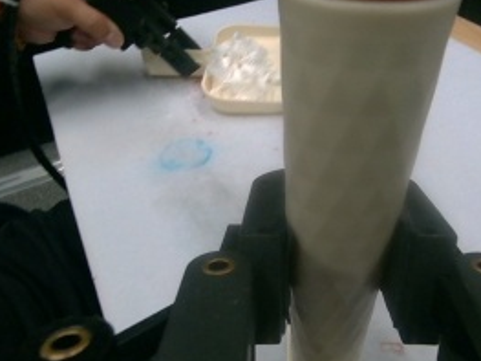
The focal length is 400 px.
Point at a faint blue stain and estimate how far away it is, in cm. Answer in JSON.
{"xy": [185, 154], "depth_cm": 37.7}
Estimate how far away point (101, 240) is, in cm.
30.8
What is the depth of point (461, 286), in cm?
6.7
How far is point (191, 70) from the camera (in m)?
0.447
